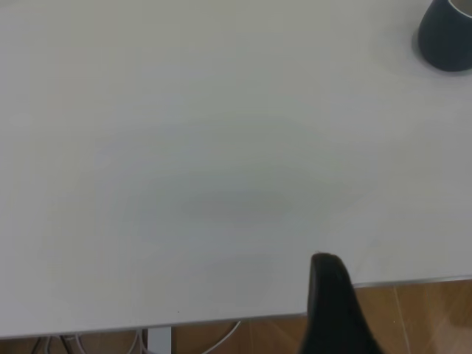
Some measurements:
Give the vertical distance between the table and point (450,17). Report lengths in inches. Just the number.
2.9
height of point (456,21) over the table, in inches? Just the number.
2.9
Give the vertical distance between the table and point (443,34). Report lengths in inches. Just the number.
2.0
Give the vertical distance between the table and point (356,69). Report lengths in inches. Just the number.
0.0
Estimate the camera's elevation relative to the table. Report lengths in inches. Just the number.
17.8
